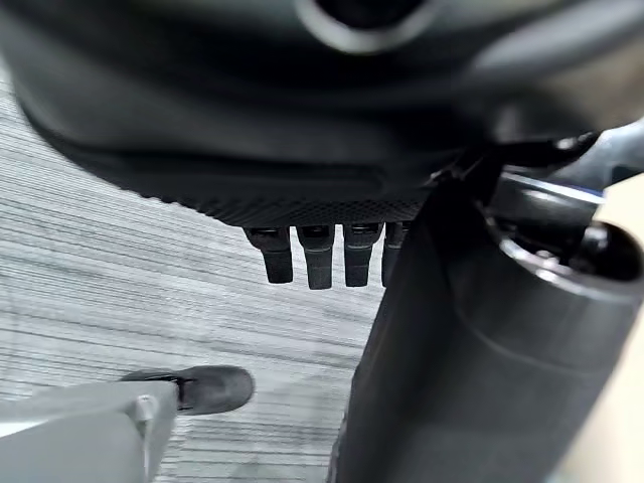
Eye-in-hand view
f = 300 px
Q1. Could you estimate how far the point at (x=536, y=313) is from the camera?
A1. 5.4 centimetres.

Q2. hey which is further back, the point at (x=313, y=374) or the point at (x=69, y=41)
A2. That's the point at (x=313, y=374).

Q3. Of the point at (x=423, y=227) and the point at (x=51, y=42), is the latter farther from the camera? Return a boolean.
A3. false

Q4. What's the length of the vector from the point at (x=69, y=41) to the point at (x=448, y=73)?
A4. Close to 5.4 centimetres.

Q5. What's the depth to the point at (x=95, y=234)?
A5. 48.5 centimetres from the camera.

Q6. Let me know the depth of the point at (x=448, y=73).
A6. Close to 4.6 centimetres.

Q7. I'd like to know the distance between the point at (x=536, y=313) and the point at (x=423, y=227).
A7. Close to 2.7 centimetres.

